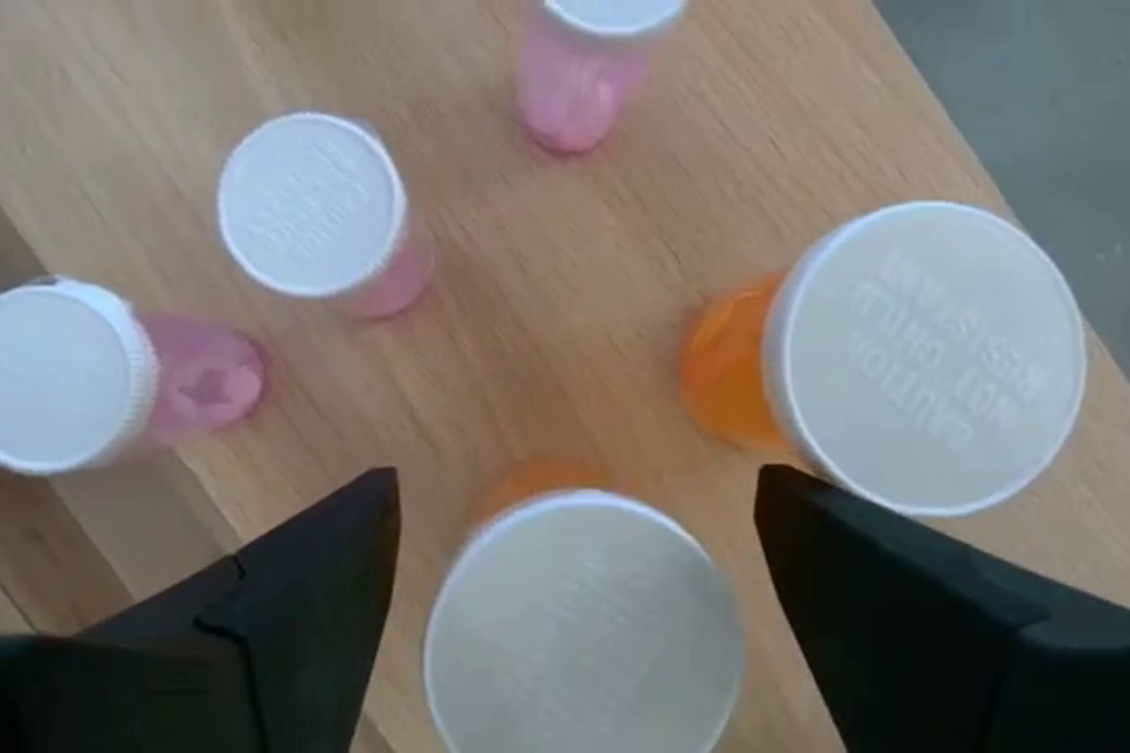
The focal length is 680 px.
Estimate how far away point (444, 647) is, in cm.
9.2
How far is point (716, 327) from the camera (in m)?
0.146
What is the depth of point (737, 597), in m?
0.162
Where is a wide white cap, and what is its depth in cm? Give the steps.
Pixel: (53, 369)
Opposite edges: (31, 284), (70, 468)
Span in pixels = √((70 - 31)² + (468 - 284)²) = 188 px
Physical span ≈ 2.6 cm
Depth = focal length · physical span / span in pixels = 680 · 2.6 / 188 = 9.4 cm
